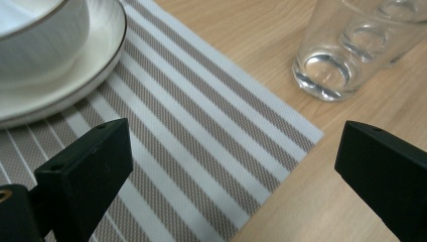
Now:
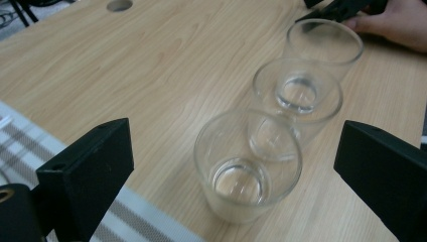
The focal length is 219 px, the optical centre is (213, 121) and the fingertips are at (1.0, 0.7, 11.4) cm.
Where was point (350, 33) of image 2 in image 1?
out of view
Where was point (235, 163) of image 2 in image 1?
[325, 52]
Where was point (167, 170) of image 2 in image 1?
[255, 46]
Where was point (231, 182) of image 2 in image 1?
[318, 67]
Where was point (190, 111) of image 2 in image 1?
[282, 9]
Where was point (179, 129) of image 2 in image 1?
[270, 20]
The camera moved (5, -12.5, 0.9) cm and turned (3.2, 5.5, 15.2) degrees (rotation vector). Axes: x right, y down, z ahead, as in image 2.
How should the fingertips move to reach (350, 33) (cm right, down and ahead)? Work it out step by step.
In image 1: out of view, so can't triangulate
Estimated depth ≈ 22.8 cm
Right of the camera = (x − centre x) × depth / focal length = (350 − 213) × 22.8 / 219 = 14.3 cm
Down from the camera = (y − centre y) × depth / focal length = (33 − 121) × 22.8 / 219 = -9.2 cm
Offset = (right, down, depth) − fingertips = (14.3, -9.2, 22.8) − (1.0, 0.7, 11.4) = (13.3, -9.9, 11.4) cm
Would the fingertips close on that exact spot? no
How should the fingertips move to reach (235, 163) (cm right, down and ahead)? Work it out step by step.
In image 1: (325, 52)
Lens distortion: small
Without the rotation = (325, 52) rotated by (-3.2, -5.5, -15.2) degrees = (279, 45)
Parallax in y = 45 − 163 = -118 px
Pixels from centre = 45 − 121 = -76 px
Depth = (focal length × move down − pixels from centre × move ahead) / parallax = (219 × (-12.5) − (-76) × 0.9) / (-118) = (-2737.5 − (-68.4)) / (-118) = -2669.1 / (-118) = 22.6 cm
Right of the camera = (x − centre x) × depth / focal length = (235 − 213) × 22.6 / 219 = 2.3 cm
Down from the camera = (y − centre y) × depth / focal length = (163 − 121) × 22.6 / 219 = 4.3 cm
Offset = (right, down, depth) − fingertips = (2.3, 4.3, 22.6) − (1.0, 0.7, 11.4) = (1.3, 3.6, 11.2) cm
Would the fingertips close on that exact spot? no
